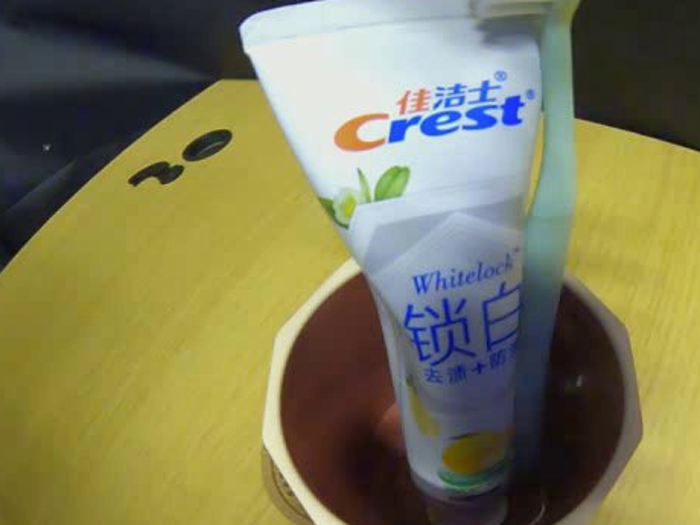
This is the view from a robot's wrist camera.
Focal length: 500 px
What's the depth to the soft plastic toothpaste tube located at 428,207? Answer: around 7.7 centimeters
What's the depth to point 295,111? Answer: around 7.6 centimeters
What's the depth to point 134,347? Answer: around 32.0 centimeters
